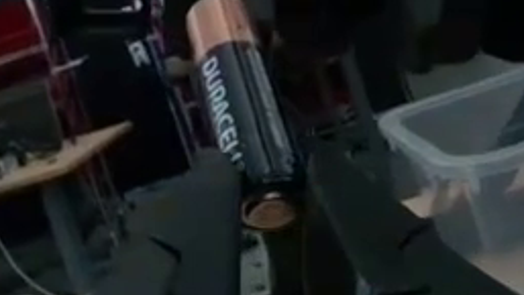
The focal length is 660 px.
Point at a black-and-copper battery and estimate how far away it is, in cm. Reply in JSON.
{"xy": [247, 123], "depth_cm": 11.8}
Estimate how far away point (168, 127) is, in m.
3.56
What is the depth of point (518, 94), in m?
0.52
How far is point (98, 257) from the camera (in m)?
3.05
